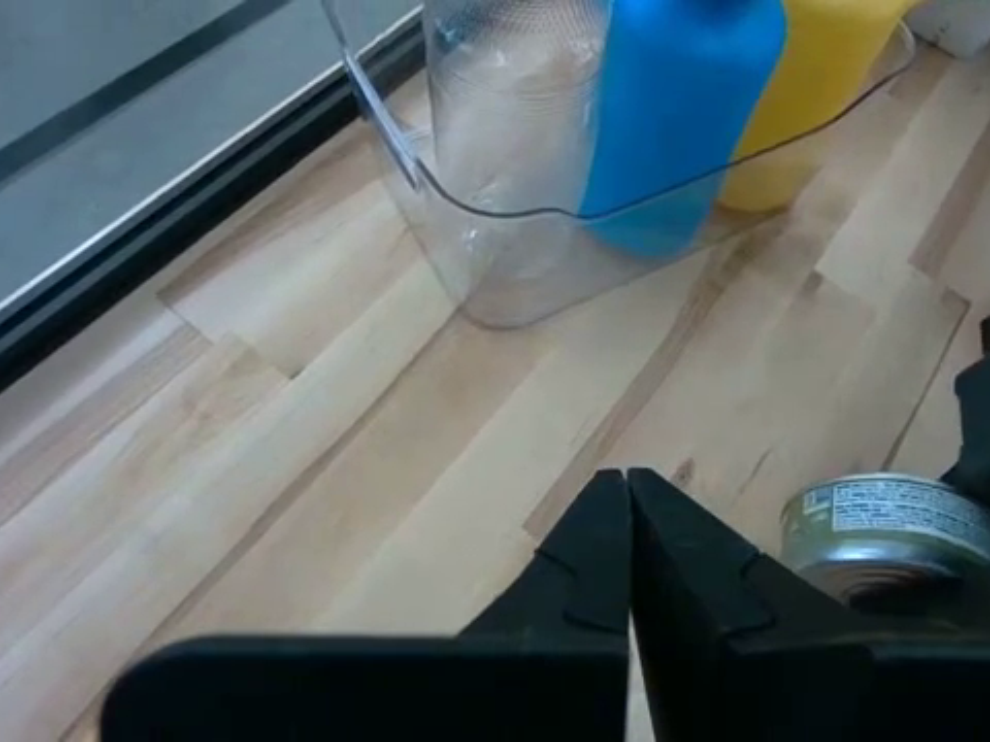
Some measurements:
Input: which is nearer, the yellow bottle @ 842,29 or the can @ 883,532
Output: Of the two, the yellow bottle @ 842,29 and the can @ 883,532, the one nearest the camera is the can.
